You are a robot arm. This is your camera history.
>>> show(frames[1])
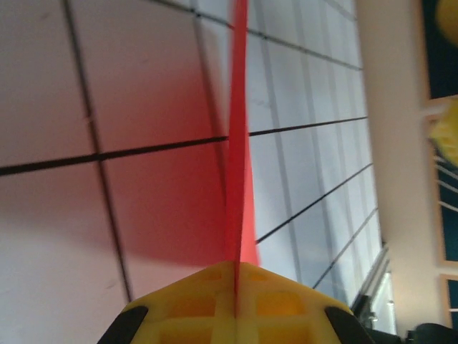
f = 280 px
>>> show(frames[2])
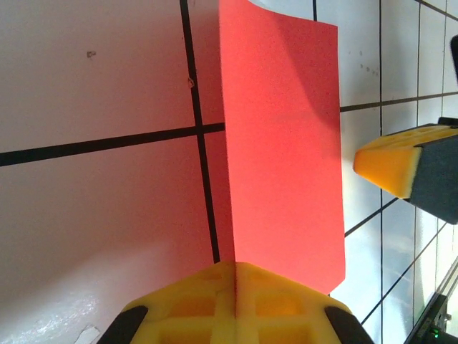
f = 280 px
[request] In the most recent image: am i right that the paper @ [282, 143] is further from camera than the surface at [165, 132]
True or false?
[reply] True
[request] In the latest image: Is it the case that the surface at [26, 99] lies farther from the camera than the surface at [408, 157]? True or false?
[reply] False
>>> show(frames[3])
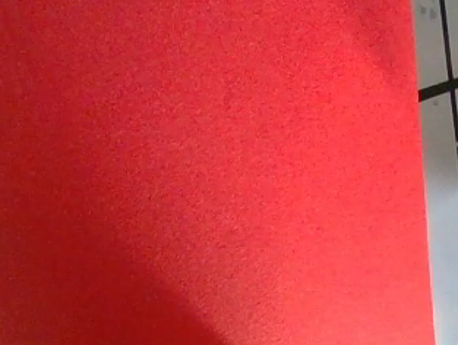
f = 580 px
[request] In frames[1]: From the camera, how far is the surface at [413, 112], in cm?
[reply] 59.8 centimetres
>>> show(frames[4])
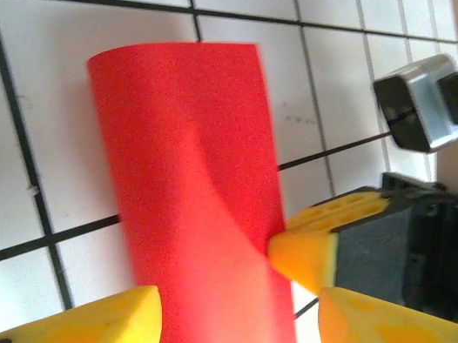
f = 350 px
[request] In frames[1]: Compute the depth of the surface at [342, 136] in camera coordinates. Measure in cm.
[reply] 47.3 centimetres
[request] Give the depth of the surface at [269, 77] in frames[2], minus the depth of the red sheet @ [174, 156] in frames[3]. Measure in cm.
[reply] 2.9 centimetres
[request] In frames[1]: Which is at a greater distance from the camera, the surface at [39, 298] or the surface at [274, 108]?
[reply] The surface at [274, 108]
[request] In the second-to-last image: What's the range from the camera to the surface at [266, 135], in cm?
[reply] 14.3 centimetres
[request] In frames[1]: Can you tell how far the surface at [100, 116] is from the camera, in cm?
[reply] 15.8 centimetres
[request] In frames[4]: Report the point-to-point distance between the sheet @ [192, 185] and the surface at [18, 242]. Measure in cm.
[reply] 7.1 centimetres
